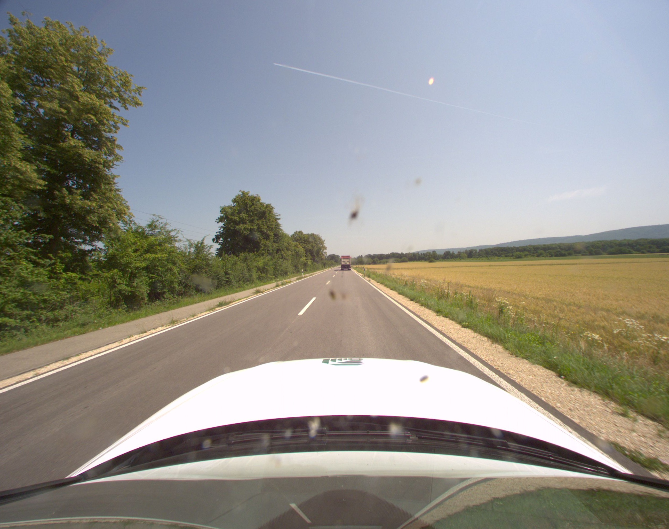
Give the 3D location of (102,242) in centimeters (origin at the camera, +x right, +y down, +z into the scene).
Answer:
(-1198, -104, 1265)

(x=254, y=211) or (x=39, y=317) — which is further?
(x=254, y=211)

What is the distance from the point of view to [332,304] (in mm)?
9730

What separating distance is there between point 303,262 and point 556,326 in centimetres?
5688

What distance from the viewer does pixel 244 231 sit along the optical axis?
32.6m

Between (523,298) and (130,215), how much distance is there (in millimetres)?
20669

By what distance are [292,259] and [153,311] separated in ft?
124

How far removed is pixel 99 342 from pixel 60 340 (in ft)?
5.69

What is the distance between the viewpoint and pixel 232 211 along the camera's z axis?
3312 cm

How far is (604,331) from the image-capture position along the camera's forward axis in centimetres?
584

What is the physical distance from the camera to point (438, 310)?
27.2 ft

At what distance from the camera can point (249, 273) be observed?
24017 millimetres

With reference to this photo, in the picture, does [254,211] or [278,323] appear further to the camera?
[254,211]

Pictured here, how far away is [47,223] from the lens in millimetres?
11628

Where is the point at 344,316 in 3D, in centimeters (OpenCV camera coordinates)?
(17, 155, 734)

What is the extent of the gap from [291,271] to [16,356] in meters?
35.3

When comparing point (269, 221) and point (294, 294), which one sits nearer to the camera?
point (294, 294)

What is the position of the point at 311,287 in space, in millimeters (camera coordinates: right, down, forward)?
(-1963, 1699, 17663)

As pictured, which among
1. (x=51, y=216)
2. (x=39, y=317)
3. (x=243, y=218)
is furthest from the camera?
(x=243, y=218)

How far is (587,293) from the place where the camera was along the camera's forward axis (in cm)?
1067

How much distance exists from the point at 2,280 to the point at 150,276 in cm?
434

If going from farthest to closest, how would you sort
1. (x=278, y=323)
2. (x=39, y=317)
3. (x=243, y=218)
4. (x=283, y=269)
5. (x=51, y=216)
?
(x=283, y=269) > (x=243, y=218) > (x=51, y=216) > (x=39, y=317) > (x=278, y=323)

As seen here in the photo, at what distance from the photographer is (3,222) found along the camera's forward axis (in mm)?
8401
